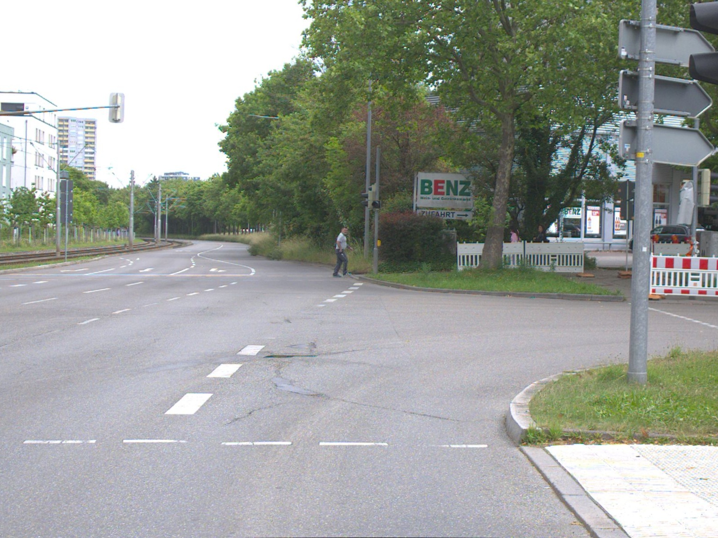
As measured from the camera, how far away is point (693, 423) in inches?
462

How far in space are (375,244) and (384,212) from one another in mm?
4018

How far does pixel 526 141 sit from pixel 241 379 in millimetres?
32144

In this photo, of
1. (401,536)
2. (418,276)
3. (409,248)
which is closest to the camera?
(401,536)

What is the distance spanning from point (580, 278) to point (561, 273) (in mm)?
1334

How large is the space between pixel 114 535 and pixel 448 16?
41.4 m

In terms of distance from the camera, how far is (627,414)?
11921 mm

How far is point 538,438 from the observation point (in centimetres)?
1091

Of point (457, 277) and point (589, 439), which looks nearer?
point (589, 439)

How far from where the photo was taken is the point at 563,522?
8.33m

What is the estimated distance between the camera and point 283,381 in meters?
15.5

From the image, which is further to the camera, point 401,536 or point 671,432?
point 671,432

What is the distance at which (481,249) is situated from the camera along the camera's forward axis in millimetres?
49415

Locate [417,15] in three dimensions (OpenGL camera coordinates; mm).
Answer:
(1660, 7131, -43488)

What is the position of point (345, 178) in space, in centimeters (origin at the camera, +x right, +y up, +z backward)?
(-52, 350, -5994)

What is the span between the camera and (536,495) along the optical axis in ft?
30.0

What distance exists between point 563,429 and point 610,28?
30656 mm

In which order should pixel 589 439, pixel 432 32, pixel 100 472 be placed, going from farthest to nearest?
1. pixel 432 32
2. pixel 589 439
3. pixel 100 472

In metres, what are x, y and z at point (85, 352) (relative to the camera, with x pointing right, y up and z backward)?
(-3.34, -1.01, -18.82)

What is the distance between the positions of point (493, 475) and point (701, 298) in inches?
1110

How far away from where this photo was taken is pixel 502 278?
1735 inches

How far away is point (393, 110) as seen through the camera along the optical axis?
58.3 m

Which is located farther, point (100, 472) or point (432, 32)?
point (432, 32)
